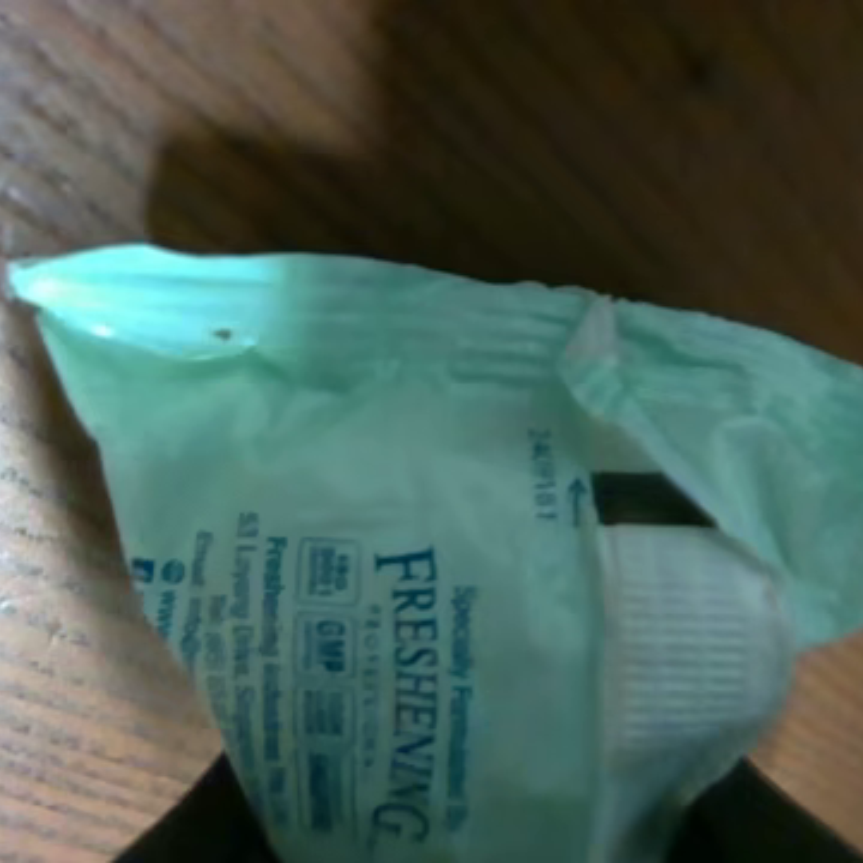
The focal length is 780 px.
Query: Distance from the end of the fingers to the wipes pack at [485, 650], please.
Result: Close to 0.04 m.
